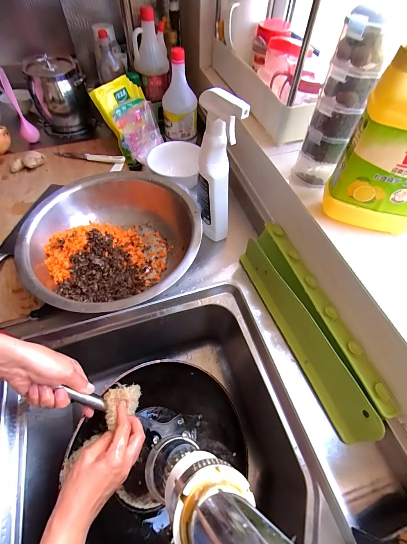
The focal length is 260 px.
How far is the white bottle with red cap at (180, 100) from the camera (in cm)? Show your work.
Edges: (181, 47), (178, 141)
Actual size parallel to the image plane ≈ 23.7 cm
Size in pixels = √((181 − 178)² + (141 − 47)²) = 94 px
Distance = focal length × actual size ÷ size in pixels = 260 × 23.7 ÷ 94 = 65.6 cm
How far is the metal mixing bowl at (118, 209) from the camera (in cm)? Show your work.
Edges: (15, 243), (200, 243)
Actual size parallel to the image plane ≈ 34.2 cm
Size in pixels = 200 − 15 = 185 px
Distance = focal length × actual size ÷ size in pixels = 260 × 34.2 ÷ 185 = 48.1 cm
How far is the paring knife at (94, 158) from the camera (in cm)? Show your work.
Edges: (55, 154), (125, 160)
Actual size parallel to the image plane ≈ 18.3 cm
Size in pixels = √((125 − 55)² + (160 − 154)²) = 70 px
Distance = focal length × actual size ÷ size in pixels = 260 × 18.3 ÷ 70 = 68.0 cm
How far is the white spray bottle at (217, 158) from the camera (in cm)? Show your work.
Edges: (221, 88), (219, 241)
Actual size parallel to the image plane ≈ 27.2 cm
Size in pixels = √((221 − 219)² + (241 − 88)²) = 153 px
Distance = focal length × actual size ÷ size in pixels = 260 × 27.2 ÷ 153 = 46.2 cm
